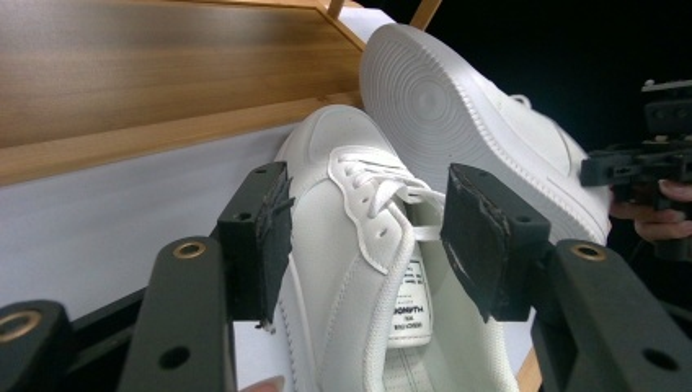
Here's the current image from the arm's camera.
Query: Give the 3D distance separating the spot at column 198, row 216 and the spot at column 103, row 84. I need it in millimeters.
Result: 139 millimeters
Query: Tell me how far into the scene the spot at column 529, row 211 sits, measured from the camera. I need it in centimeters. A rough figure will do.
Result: 8 centimeters
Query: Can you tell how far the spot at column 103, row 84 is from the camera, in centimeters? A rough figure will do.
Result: 27 centimeters
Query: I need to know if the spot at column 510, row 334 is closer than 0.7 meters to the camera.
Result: yes
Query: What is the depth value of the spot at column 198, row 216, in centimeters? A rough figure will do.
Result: 24 centimeters
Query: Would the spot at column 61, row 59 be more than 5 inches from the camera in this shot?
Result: yes
